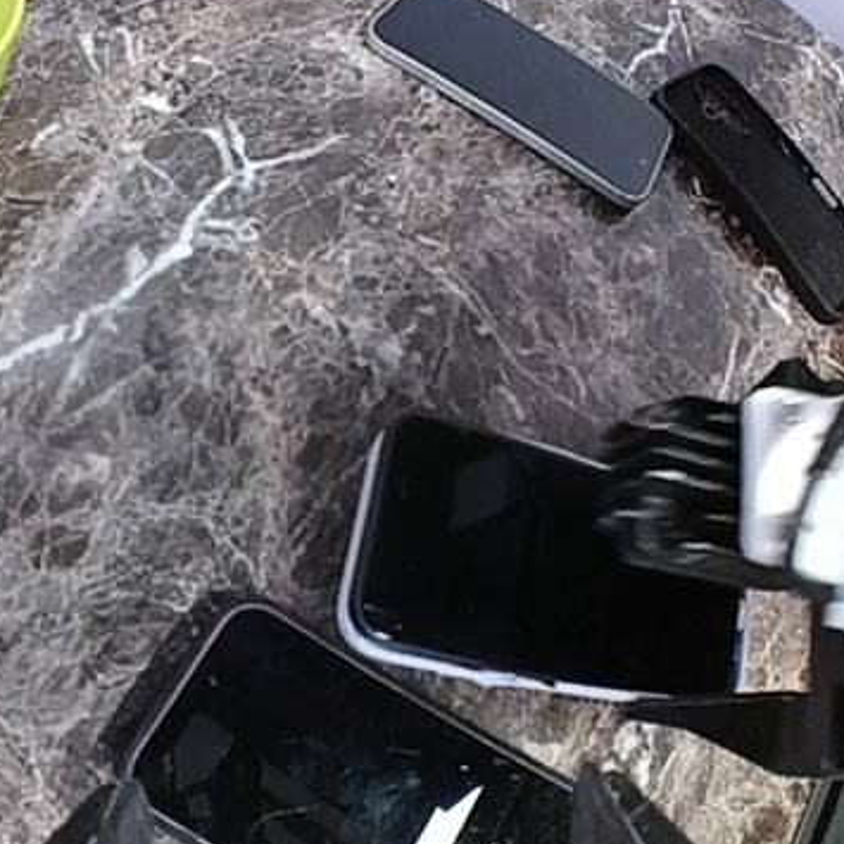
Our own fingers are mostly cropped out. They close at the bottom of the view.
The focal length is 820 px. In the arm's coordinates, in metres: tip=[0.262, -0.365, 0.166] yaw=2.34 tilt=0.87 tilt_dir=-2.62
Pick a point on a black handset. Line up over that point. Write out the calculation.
Black handset: pixel (752, 165)
Spot straight below the gripper: (227, 767)
Offset right in the image ≈ 0.257 m
Offset up in the image ≈ 0.272 m
Image right, in the arm's axes = (cos(yaw), sin(yaw)) = (cos(2.34), sin(2.34)) = (-0.696, 0.718)
Image up, in the arm's axes = (-sin(yaw), cos(yaw)) = (-0.718, -0.696)
Move = offset right × image right + offset up × image up = 0.257 × (-0.696, 0.718) + 0.272 × (-0.718, -0.696) = (-0.374, -0.005) m
Target = tip + move = (0.262, -0.365) + (-0.374, -0.005) = (-0.112, -0.370) m
Distance to move = √((-0.374)² + (-0.005)²) = 0.374 m
Lined up to begin with (within 0.02 m)? 0.374 ≥ 0.02, so no
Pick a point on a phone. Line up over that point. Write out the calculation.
Phone: pixel (450, 39)
Spot straight below the gripper: (227, 767)
Offset right in the image ≈ 0.086 m
Offset up in the image ≈ 0.301 m
Image right, in the arm's axes = (cos(yaw), sin(yaw)) = (cos(2.34), sin(2.34)) = (-0.696, 0.718)
Image up, in the arm's axes = (-sin(yaw), cos(yaw)) = (-0.718, -0.696)
Move = offset right × image right + offset up × image up = 0.086 × (-0.696, 0.718) + 0.301 × (-0.718, -0.696) = (-0.276, -0.148) m
Target = tip + move = (0.262, -0.365) + (-0.276, -0.148) = (-0.014, -0.513) m
Distance to move = √((-0.276)² + (-0.148)²) = 0.313 m
Lined up to begin with (within 0.02 m)? 0.313 ≥ 0.02, so no
